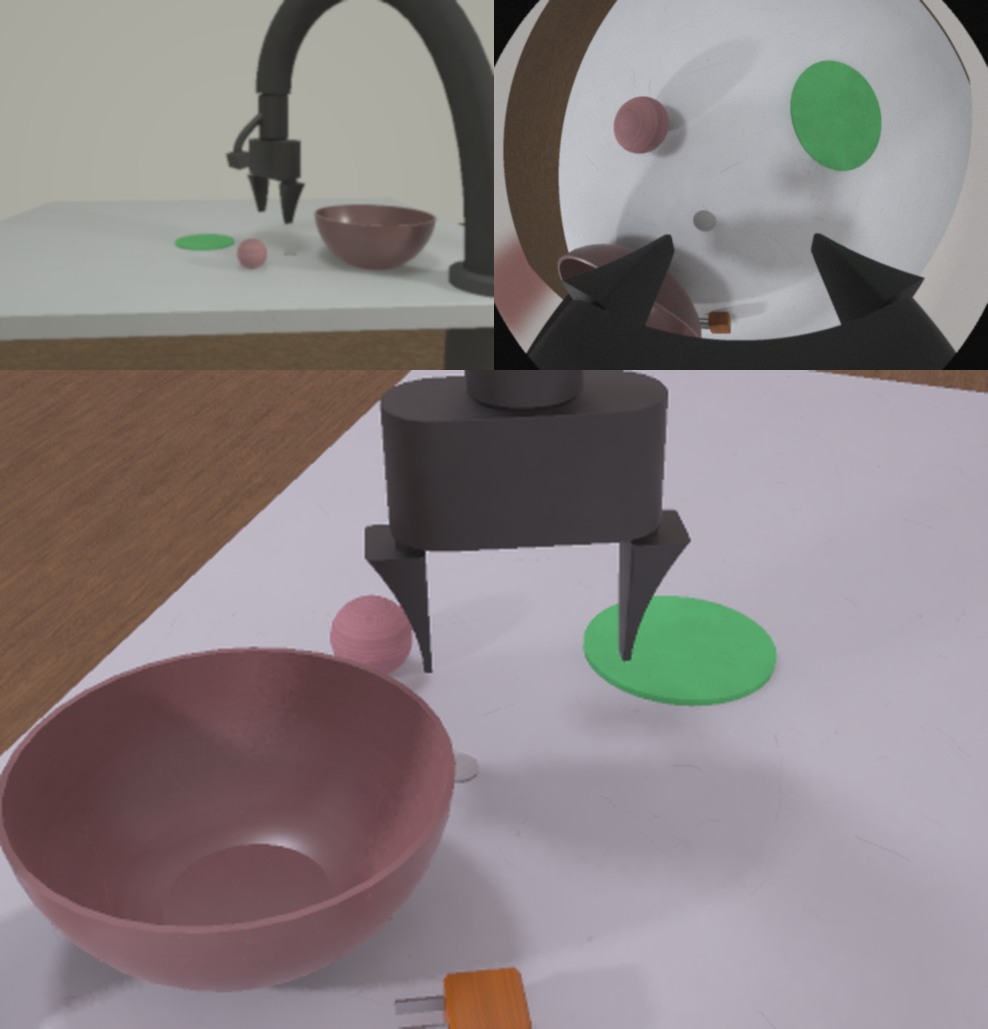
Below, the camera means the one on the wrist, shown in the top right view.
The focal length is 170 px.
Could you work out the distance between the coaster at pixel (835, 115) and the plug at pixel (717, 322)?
around 27.0 centimeters
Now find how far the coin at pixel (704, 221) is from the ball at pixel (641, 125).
around 9.5 centimeters
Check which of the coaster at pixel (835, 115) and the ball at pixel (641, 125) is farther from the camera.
the coaster
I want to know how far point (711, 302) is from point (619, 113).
around 22.9 centimeters
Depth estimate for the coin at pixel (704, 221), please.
around 14.7 centimeters
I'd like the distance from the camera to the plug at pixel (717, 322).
around 16.9 centimeters
